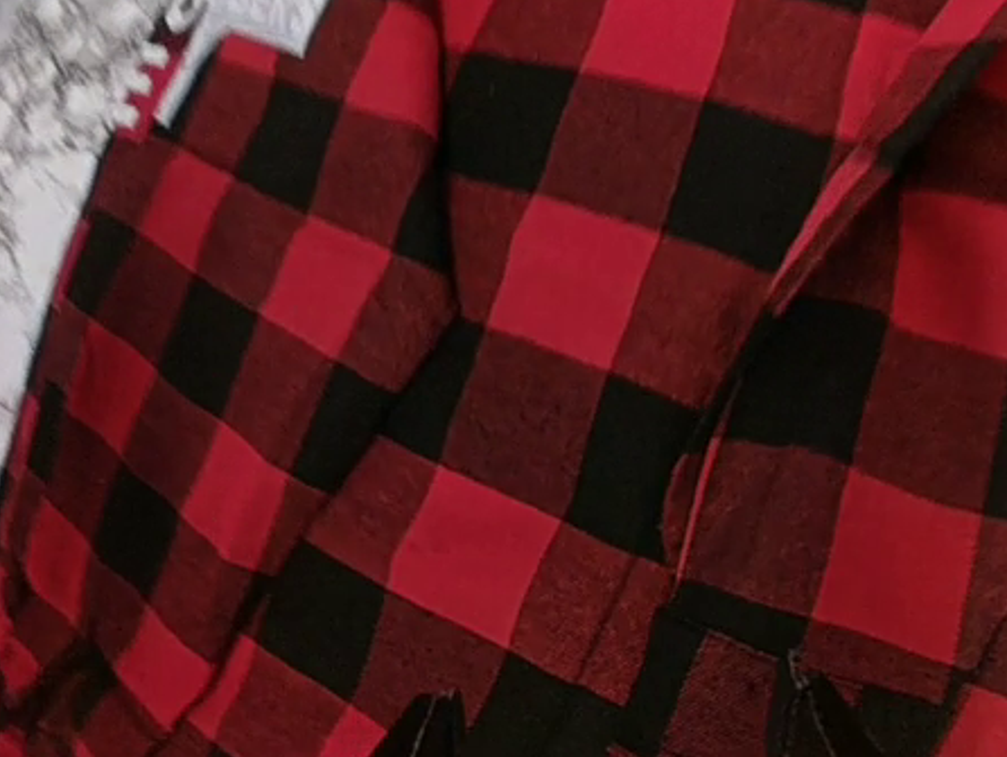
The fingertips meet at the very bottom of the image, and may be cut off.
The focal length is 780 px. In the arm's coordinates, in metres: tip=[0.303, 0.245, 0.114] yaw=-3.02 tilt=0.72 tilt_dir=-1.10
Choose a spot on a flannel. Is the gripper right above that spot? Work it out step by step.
Flannel: at (741, 204)
Where the gripper would land: (698, 633)
Offset right in the picture ≈ 0.013 m
Offset up in the picture ≈ 0.106 m
Picture right, in the arm's axes = (cos(yaw), sin(yaw)) = (cos(-3.02), sin(-3.02)) = (-0.993, -0.121)
Picture up, in the arm's axes = (-sin(yaw), cos(yaw)) = (0.121, -0.993)
Move = offset right × picture right + offset up × picture up = 0.013 × (-0.993, -0.121) + 0.106 × (0.121, -0.993) = (0.000, -0.107) m
New position = tip + move = (0.303, 0.245) + (0.000, -0.107) = (0.303, 0.138) m
Distance to move = √(0.000² + (-0.107)²) = 0.107 m
Lined up (within 0.02 m)? 0.107 ≥ 0.02, so no
